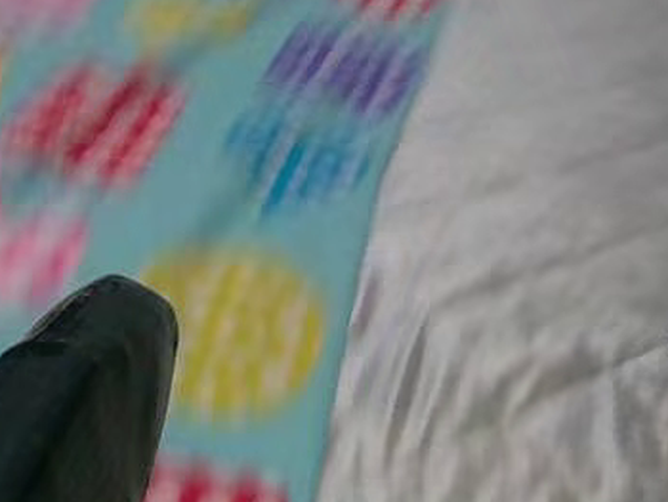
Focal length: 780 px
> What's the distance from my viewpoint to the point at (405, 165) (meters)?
Roughly 0.678 m
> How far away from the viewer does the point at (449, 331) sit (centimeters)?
Roughly 55.0 cm
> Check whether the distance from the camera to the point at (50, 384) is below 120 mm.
Yes
